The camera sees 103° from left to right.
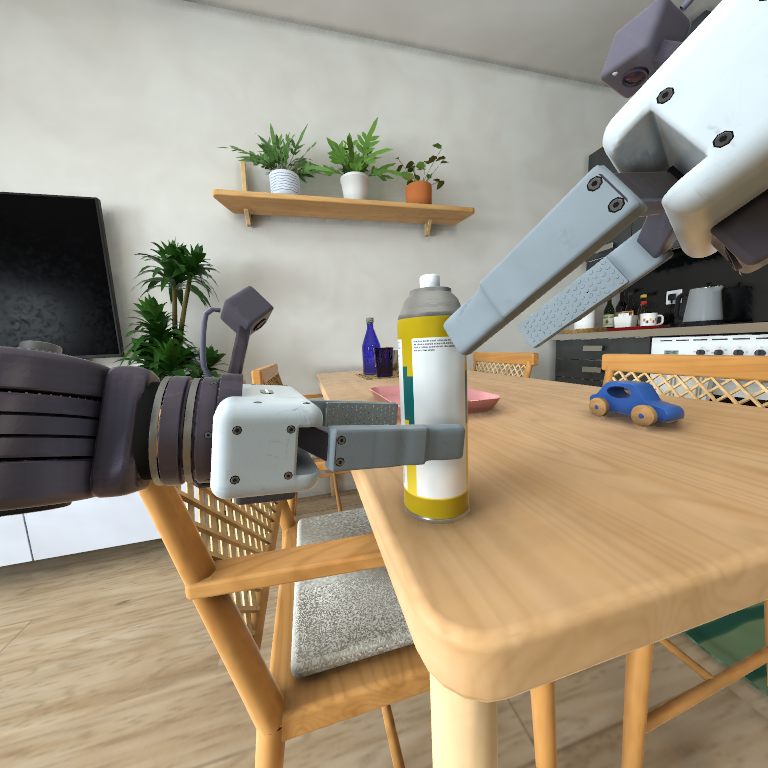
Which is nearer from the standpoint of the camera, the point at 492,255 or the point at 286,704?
the point at 286,704

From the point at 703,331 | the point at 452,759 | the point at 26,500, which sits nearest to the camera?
the point at 26,500

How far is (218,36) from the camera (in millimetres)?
1461

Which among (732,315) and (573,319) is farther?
(732,315)

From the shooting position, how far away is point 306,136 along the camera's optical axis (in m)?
1.604

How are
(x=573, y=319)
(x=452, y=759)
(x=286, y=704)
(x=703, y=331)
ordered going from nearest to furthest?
(x=573, y=319)
(x=452, y=759)
(x=286, y=704)
(x=703, y=331)

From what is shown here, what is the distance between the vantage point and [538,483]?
294 millimetres

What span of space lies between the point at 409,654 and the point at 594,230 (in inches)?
21.59

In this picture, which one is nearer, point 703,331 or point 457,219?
point 703,331

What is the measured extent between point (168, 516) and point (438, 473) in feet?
0.882

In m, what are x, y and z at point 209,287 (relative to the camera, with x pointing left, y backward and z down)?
(0.911, -1.569, -0.504)

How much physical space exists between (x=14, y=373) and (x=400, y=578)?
8.83 inches

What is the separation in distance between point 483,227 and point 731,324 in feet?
4.220

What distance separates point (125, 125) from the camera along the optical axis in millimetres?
1410

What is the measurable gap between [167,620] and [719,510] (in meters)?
1.439

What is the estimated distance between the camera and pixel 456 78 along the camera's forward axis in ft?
5.801

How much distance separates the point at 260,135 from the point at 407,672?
84.01 inches

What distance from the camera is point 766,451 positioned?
1.127 ft

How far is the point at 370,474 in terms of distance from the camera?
1.095ft

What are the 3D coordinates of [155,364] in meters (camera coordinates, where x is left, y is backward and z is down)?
(0.920, -1.211, -0.079)

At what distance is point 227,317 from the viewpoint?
199 millimetres

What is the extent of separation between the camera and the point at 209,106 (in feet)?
4.865

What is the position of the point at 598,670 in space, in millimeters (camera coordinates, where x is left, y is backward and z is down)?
(-569, -797, 760)
